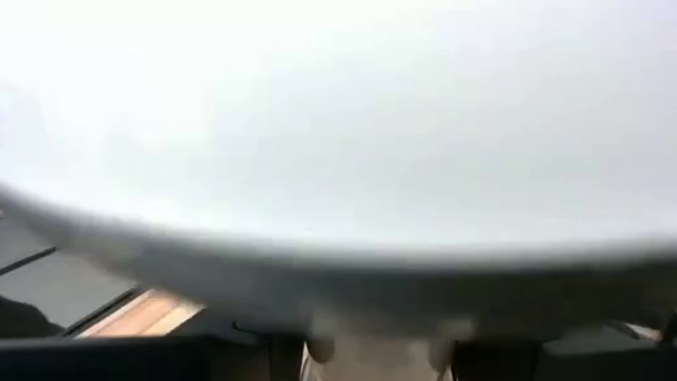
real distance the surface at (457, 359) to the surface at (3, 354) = 3.0 in
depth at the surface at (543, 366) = 2.3 in
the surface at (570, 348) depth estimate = 2.3 in
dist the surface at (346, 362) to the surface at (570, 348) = 1.7 in
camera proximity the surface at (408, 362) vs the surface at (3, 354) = the surface at (3, 354)
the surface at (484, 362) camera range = 3.0 in
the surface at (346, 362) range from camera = 3.3 in
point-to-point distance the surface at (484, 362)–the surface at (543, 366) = 0.8 in
